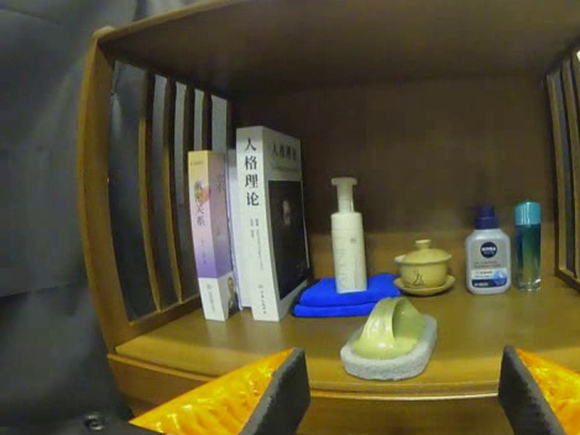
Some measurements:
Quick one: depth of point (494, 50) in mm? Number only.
425
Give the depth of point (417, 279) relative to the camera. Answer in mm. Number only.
528
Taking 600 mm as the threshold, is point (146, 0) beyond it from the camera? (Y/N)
Y
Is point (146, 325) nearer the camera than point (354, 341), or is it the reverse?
point (354, 341)
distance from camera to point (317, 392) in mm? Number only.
318
